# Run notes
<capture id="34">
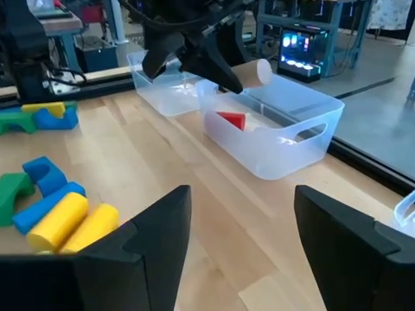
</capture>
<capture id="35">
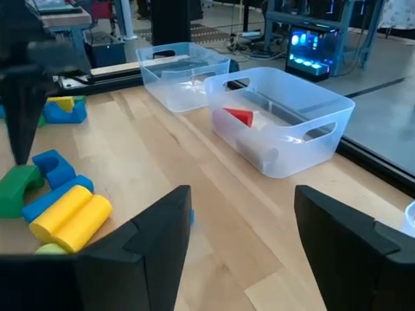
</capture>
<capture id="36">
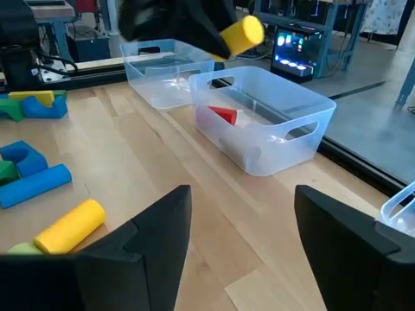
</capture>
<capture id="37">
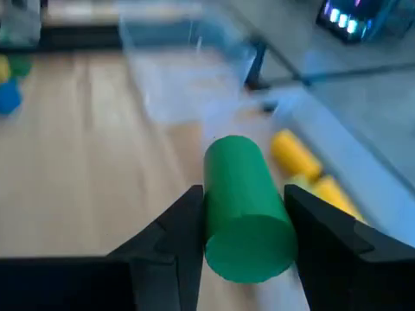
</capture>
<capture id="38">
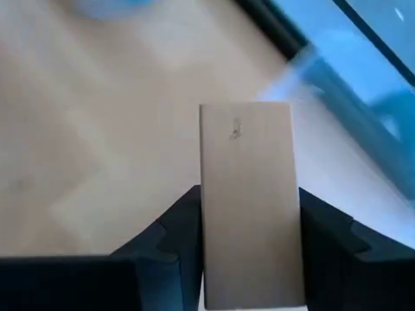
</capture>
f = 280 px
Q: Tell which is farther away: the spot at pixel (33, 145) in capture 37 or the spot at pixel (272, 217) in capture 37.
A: the spot at pixel (33, 145) in capture 37
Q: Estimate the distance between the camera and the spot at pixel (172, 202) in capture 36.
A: 0.088 m
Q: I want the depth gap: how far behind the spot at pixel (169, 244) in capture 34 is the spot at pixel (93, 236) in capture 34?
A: 0.196 m
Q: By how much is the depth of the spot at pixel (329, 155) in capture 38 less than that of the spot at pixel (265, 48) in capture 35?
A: 3.664 m
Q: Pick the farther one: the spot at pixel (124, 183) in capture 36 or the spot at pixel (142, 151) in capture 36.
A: the spot at pixel (142, 151) in capture 36
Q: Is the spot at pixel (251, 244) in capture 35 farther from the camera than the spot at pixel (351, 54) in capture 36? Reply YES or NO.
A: NO
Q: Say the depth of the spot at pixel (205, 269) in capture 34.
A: 0.265 m
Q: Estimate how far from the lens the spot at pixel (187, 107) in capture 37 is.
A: 0.383 m
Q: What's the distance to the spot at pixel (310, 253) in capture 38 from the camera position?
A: 0.078 m
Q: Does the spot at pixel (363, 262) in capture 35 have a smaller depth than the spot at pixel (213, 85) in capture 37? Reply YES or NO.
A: YES
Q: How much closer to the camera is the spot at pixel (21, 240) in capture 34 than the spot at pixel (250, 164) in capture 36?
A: 0.066 m
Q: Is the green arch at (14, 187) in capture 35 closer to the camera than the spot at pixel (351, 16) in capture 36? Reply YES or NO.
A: YES
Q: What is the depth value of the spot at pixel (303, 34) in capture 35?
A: 3.272 m
